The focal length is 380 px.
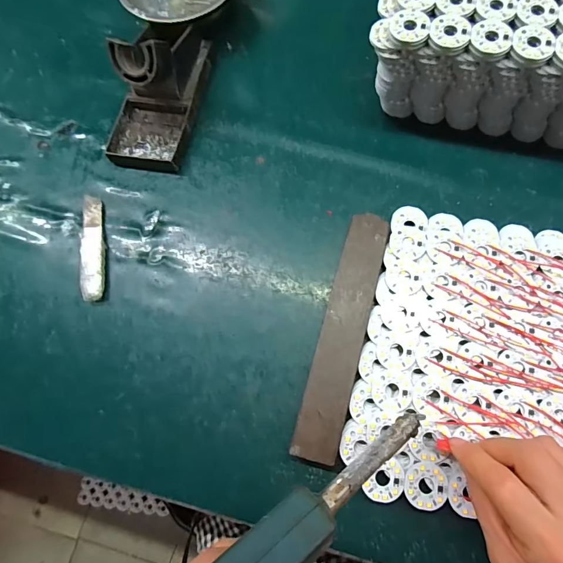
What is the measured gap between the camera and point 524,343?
0.267 m

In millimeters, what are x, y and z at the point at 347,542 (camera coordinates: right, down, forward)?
(49, 188, 258)

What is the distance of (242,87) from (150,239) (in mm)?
184

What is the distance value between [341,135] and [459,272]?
0.175m

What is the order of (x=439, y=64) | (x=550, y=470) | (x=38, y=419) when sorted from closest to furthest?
1. (x=550, y=470)
2. (x=439, y=64)
3. (x=38, y=419)

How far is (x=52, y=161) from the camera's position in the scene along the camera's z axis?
41.0 cm

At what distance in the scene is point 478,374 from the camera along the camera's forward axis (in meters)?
0.266

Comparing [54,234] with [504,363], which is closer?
[504,363]

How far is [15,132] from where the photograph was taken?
16.90 inches

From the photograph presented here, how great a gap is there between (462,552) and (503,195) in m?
0.291

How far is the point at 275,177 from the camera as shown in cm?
36.5

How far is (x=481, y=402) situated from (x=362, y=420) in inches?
3.54

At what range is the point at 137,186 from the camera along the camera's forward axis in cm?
38.5

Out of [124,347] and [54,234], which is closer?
[124,347]

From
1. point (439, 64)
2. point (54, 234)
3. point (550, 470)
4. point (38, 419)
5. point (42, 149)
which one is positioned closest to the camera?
point (550, 470)

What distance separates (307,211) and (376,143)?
9.7cm

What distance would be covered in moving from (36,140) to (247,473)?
38.6cm

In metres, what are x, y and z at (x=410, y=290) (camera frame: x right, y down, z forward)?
(0.107, 0.008, 0.297)

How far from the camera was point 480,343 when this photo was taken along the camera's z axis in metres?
0.274

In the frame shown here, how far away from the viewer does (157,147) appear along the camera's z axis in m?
0.389

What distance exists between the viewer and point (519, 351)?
0.266 meters

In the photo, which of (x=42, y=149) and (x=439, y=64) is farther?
(x=42, y=149)

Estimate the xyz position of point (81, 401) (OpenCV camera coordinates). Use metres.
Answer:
(-0.160, 0.100, 0.328)
